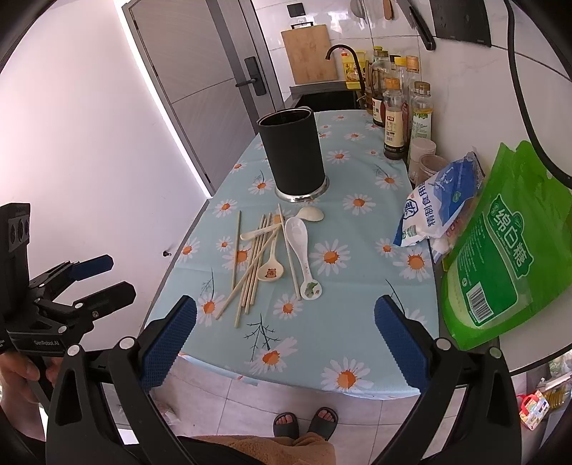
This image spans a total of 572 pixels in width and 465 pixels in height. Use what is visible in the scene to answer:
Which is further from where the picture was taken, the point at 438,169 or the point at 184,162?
the point at 184,162

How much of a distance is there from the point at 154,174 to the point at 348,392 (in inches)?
69.57

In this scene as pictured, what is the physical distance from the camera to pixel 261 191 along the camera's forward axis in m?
0.498

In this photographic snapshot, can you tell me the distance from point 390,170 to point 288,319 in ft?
1.275

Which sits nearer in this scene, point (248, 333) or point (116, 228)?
point (248, 333)

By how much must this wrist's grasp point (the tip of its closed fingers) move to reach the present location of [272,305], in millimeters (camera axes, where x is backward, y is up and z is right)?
(-180, -62, -17)

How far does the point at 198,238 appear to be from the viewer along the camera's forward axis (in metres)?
0.449

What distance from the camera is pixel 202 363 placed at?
281mm

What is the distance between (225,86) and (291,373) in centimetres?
157.8

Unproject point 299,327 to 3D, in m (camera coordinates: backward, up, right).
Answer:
(-0.277, -0.121, 0.022)

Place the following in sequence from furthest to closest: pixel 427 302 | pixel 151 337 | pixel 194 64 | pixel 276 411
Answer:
pixel 194 64, pixel 276 411, pixel 427 302, pixel 151 337

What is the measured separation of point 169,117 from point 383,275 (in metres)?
1.843

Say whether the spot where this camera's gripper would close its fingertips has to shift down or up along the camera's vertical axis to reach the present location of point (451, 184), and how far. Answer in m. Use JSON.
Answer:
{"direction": "up", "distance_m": 0.111}

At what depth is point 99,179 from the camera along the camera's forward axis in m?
0.995

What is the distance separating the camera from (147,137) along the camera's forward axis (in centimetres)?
130.3

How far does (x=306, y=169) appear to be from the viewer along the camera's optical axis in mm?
399

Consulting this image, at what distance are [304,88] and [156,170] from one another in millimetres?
1227

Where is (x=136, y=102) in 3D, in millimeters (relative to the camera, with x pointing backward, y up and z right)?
(-1109, 995, -1086)

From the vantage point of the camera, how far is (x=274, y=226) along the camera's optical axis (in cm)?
39.3

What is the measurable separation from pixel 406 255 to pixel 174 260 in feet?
5.671

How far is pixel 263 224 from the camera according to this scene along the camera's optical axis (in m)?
0.420

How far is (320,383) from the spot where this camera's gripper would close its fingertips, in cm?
17.3

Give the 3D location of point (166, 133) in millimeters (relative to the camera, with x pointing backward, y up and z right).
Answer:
(-1466, 845, -957)

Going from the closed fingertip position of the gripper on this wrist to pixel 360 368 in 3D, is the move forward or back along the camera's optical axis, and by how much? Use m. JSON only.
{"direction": "forward", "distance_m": 0.091}

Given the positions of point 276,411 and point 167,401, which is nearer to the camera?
point 276,411

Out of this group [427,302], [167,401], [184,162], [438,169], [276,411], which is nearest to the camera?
[427,302]

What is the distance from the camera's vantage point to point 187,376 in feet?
3.506
